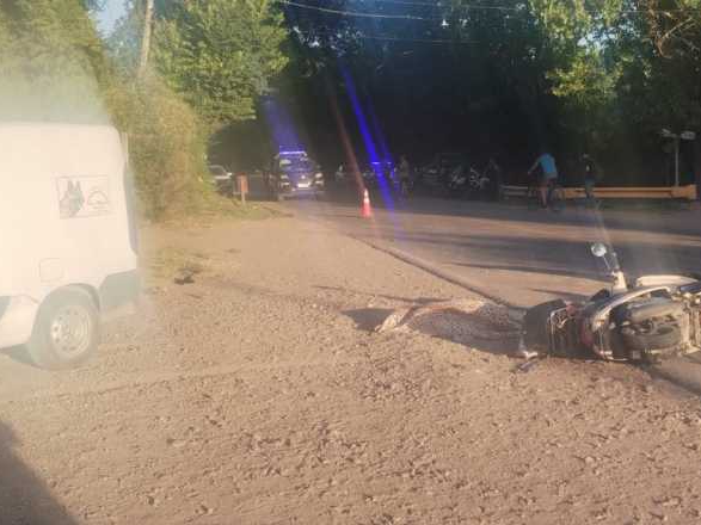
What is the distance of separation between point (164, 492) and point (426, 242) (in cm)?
1428

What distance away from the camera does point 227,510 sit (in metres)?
5.64

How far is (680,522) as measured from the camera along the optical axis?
16.8ft

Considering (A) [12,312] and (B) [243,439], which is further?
(A) [12,312]

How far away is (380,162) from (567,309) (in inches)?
1448

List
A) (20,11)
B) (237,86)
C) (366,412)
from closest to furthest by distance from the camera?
1. (366,412)
2. (20,11)
3. (237,86)

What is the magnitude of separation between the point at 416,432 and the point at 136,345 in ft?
13.9

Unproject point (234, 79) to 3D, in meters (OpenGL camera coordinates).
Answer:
(-3.48, 5.53, -32.79)

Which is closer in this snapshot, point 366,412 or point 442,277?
point 366,412

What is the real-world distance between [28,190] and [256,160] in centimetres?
4511

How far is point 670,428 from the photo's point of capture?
21.9 feet

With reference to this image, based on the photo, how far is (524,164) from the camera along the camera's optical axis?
36.8 metres

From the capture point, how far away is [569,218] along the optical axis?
25.2m

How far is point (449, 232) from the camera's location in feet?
73.1

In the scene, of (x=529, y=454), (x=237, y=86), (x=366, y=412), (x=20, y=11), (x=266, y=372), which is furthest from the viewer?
(x=237, y=86)

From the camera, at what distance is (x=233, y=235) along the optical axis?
22239 millimetres

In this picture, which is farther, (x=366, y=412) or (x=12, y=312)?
(x=12, y=312)

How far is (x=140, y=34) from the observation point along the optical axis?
94.8 feet

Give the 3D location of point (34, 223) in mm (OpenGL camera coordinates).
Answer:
(-2642, 325, -9193)

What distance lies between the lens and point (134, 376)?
8914 mm

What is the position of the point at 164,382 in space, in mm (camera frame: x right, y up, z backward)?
(-1470, -949, -8631)

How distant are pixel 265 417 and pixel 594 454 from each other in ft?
7.62

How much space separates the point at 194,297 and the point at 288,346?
355 cm
